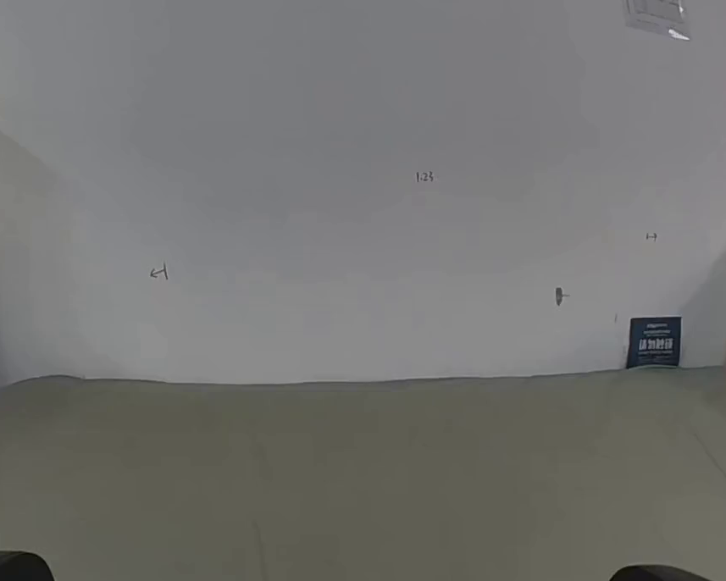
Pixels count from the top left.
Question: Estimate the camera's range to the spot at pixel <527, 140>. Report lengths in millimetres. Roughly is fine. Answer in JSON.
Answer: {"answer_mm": 1072}

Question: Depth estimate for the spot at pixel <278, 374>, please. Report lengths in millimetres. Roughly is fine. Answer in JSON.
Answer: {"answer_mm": 1140}

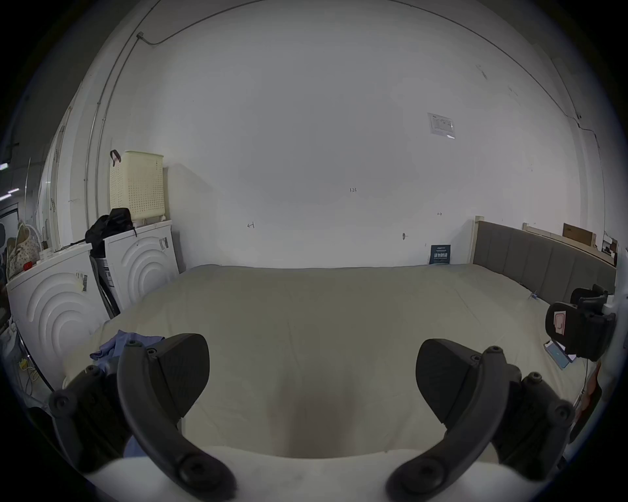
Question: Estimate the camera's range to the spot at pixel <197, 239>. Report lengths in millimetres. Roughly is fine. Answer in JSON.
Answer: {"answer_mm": 1171}

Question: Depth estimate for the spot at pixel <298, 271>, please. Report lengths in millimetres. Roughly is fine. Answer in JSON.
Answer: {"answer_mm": 1055}

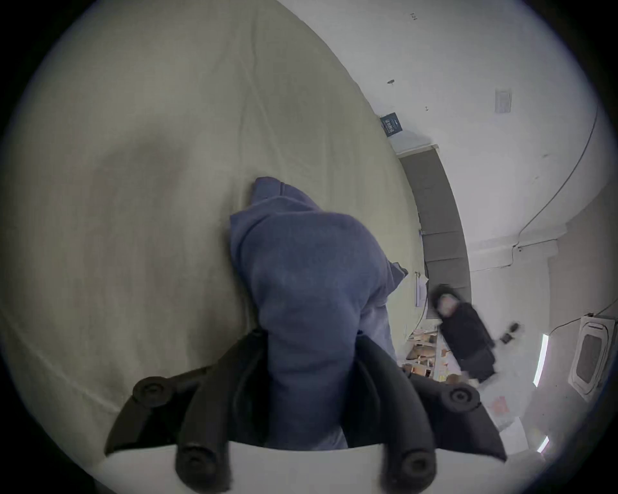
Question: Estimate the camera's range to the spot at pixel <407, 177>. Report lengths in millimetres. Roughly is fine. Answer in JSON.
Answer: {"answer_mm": 1056}

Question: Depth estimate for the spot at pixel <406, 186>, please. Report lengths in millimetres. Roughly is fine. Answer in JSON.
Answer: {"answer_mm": 914}

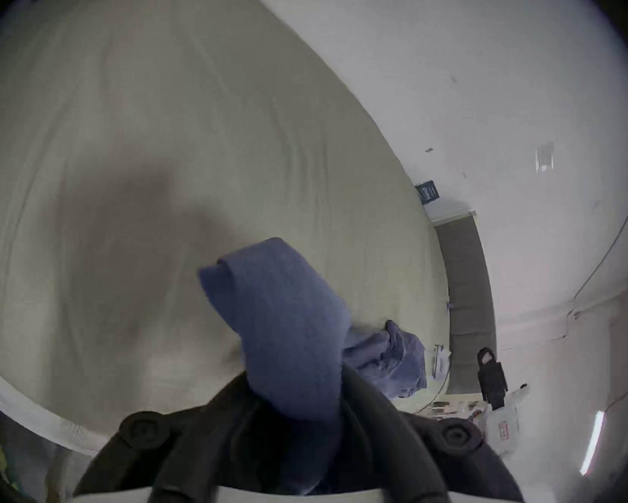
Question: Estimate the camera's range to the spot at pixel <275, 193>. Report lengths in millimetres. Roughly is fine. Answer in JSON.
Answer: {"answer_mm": 279}

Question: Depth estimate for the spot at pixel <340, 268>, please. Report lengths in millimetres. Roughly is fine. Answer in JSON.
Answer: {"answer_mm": 361}

